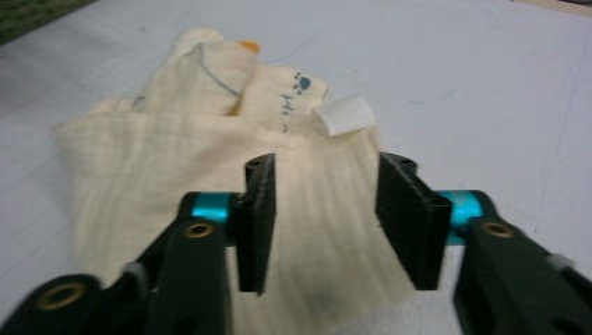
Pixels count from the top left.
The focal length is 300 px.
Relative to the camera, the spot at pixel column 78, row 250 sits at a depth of 16 cm.
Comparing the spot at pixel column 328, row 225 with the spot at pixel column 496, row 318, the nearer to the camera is the spot at pixel column 496, row 318.
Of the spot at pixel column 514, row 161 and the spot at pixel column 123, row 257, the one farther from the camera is the spot at pixel column 514, row 161.
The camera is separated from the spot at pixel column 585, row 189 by 17 cm.
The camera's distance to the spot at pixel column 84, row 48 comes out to 30 cm.
